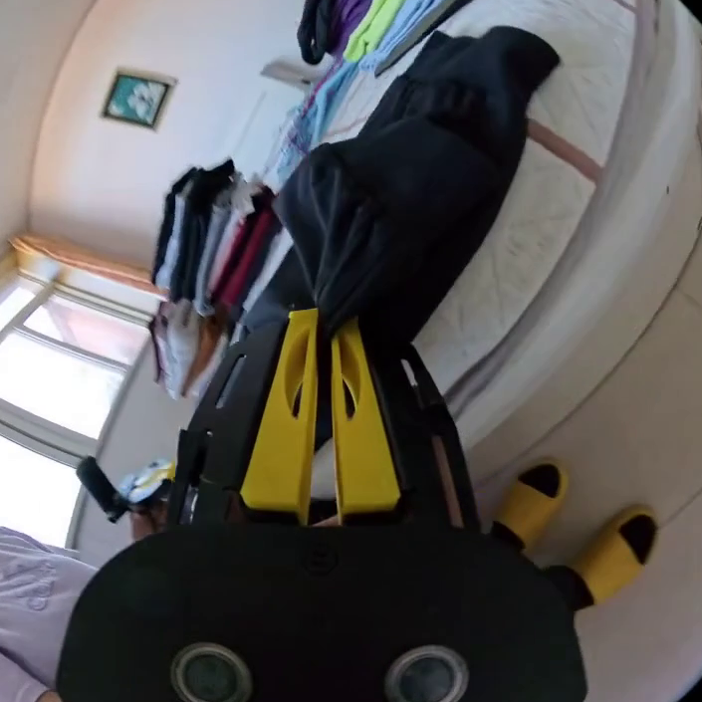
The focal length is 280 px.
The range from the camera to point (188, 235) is 54.0 cm.
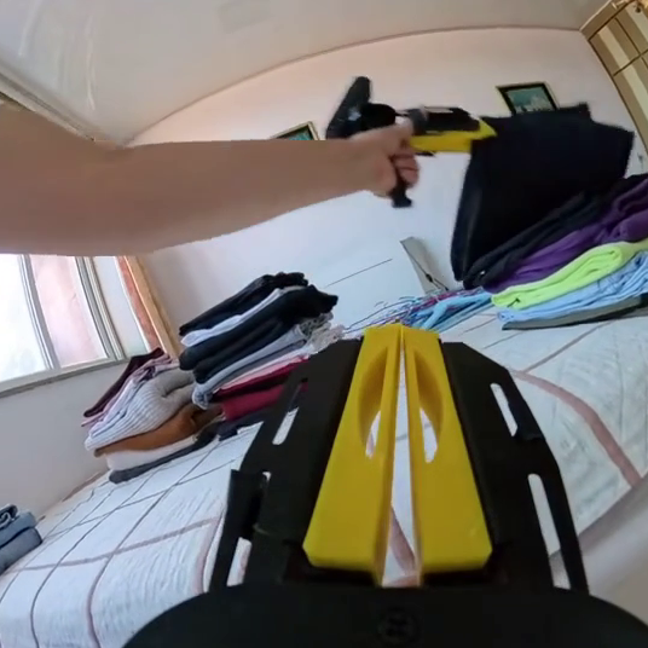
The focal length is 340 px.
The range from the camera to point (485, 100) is 236.9 cm.
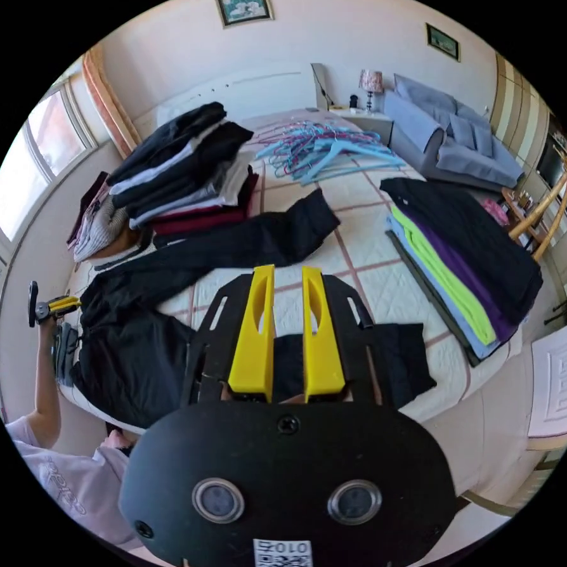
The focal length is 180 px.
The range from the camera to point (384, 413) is 4.2 cm.
